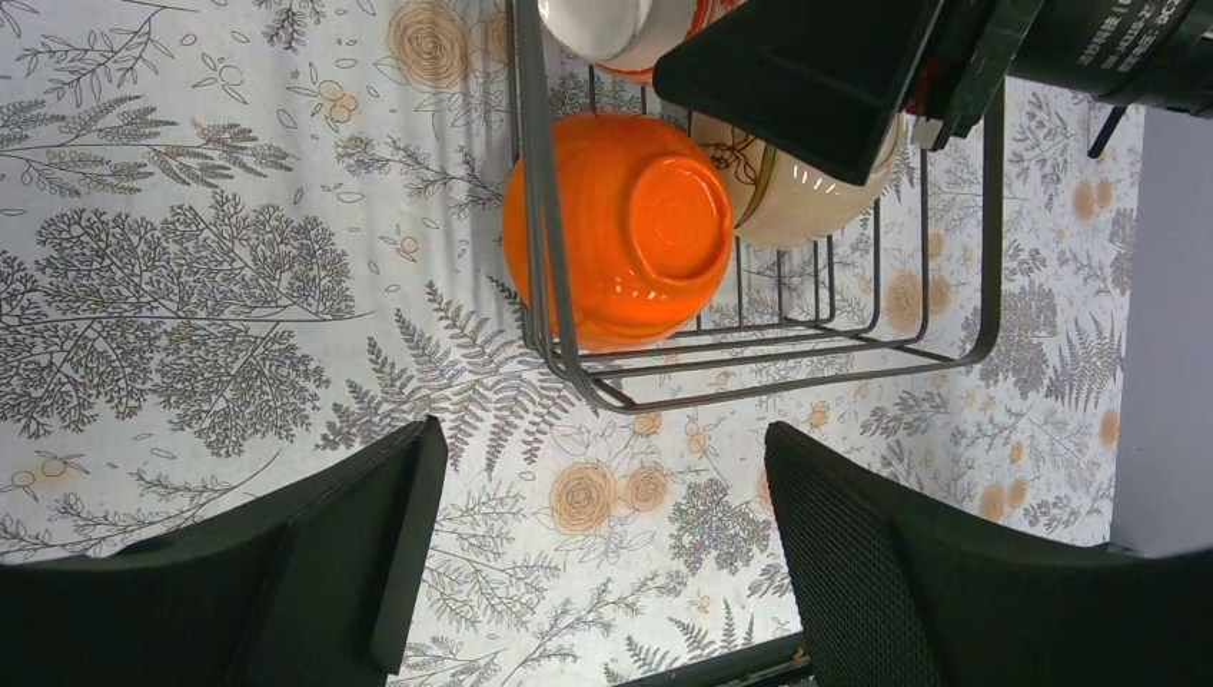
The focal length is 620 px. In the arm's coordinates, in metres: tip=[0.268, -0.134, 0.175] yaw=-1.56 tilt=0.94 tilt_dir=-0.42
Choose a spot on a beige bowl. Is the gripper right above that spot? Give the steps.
Beige bowl: pixel (794, 203)
Where the gripper would land: (431, 374)
Offset right in the image ≈ 0.164 m
Offset up in the image ≈ 0.085 m
Image right, in the arm's axes = (cos(yaw), sin(yaw)) = (cos(-1.56), sin(-1.56)) = (0.011, -1.000)
Image up, in the arm's axes = (-sin(yaw), cos(yaw)) = (1.000, 0.011)
Move = offset right · image right + offset up · image up = 0.164 · (0.011, -1.000) + 0.085 · (1.000, 0.011) = (0.087, -0.163) m
New position = tip + move = (0.268, -0.134) + (0.087, -0.163) = (0.355, -0.297) m
Distance to move = √(0.087² + (-0.163)²) = 0.185 m
Lined up (within 0.02 m)? 0.185 ≥ 0.02, so no
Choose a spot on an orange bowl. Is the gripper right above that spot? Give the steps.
Orange bowl: pixel (645, 215)
Where the gripper would land: (431, 374)
Offset right in the image ≈ 0.069 m
Offset up in the image ≈ 0.070 m
Image right, in the arm's axes = (cos(yaw), sin(yaw)) = (cos(-1.56), sin(-1.56)) = (0.011, -1.000)
Image up, in the arm's axes = (-sin(yaw), cos(yaw)) = (1.000, 0.011)
Move = offset right · image right + offset up · image up = 0.069 · (0.011, -1.000) + 0.070 · (1.000, 0.011) = (0.071, -0.068) m
New position = tip + move = (0.268, -0.134) + (0.071, -0.068) = (0.339, -0.202) m
Distance to move = √(0.071² + (-0.068)²) = 0.098 m
Lined up (within 0.02 m)? 0.098 ≥ 0.02, so no
